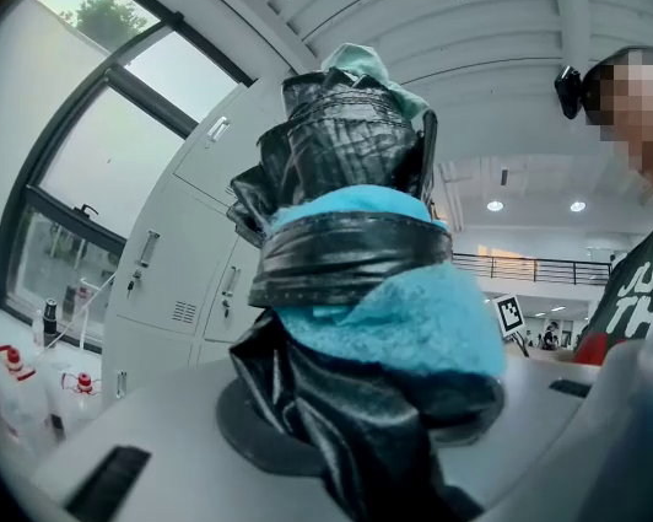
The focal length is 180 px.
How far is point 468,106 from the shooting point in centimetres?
92.8

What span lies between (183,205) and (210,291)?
11.59 inches

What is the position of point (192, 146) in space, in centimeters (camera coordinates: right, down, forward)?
(-45.4, -36.2, 49.0)

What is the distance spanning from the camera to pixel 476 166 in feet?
11.130

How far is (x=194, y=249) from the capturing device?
55.5 cm

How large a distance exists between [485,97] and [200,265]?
2046 mm

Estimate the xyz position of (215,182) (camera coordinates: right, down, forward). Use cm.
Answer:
(-38.8, -26.2, 57.1)

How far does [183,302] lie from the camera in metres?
0.542

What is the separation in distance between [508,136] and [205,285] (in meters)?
2.247

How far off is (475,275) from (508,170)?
3.653m

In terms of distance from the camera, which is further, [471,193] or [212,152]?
[471,193]

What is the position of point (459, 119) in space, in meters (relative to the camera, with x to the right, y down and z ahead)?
(1.088, -1.198, 1.063)

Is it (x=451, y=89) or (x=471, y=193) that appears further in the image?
(x=471, y=193)

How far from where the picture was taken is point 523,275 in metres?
3.855

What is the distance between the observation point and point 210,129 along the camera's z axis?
0.514 metres

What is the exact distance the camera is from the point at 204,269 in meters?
0.584

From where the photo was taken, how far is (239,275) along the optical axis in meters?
0.672

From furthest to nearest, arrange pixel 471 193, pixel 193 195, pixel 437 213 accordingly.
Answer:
pixel 437 213 > pixel 471 193 > pixel 193 195

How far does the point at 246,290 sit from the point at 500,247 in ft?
23.759

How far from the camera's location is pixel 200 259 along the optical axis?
1.880 ft

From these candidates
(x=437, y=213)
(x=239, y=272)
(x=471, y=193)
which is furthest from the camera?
(x=437, y=213)

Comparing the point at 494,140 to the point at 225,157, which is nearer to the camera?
the point at 225,157

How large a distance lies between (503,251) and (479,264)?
975mm
